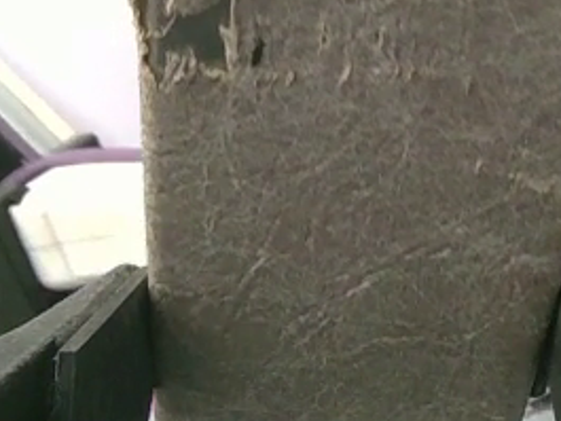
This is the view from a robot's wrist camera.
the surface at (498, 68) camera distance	4.2 inches
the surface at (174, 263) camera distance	5.0 inches
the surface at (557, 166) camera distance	4.4 inches
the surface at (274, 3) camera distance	4.1 inches
